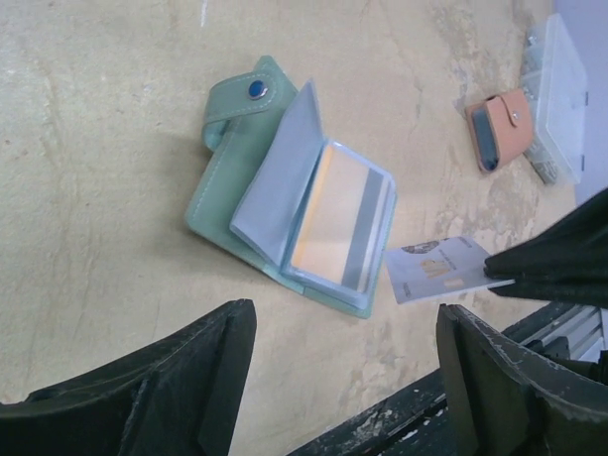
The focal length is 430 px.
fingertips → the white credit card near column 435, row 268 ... 3.1 inches
